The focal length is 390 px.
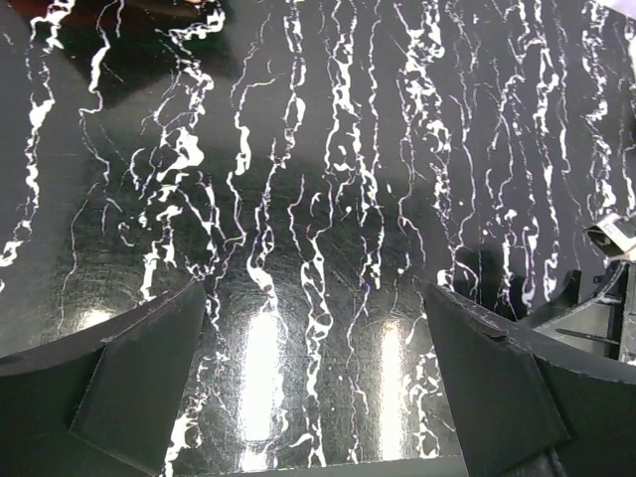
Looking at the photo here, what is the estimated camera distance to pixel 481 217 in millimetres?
484

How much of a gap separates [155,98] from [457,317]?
35.8 centimetres

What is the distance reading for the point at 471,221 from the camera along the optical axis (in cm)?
47.8

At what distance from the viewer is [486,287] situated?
18.46 inches

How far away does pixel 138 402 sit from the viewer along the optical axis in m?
0.099

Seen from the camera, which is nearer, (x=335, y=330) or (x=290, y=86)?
(x=335, y=330)

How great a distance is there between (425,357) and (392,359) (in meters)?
0.042

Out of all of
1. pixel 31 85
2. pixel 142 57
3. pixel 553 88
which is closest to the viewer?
pixel 31 85

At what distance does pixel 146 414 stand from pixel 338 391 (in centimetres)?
30.3

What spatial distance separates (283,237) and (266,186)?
54 mm

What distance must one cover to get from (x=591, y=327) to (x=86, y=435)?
40.5cm

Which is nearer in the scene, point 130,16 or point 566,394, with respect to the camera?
point 566,394

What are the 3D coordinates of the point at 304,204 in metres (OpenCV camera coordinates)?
(-0.016, -0.039, 0.403)

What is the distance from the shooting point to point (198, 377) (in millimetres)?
340

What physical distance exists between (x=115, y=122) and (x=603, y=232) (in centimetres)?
50.3

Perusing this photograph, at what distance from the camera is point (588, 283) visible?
455 mm

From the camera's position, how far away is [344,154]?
43.0cm

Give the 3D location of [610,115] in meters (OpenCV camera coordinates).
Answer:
(0.469, -0.204, 0.617)

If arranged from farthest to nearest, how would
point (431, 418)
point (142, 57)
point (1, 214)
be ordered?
1. point (431, 418)
2. point (142, 57)
3. point (1, 214)

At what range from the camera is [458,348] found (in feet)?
0.376

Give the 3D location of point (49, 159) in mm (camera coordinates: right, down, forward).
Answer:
(-231, -71, 327)

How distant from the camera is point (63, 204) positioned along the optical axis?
32.6 cm

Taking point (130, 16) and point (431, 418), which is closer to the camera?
point (130, 16)
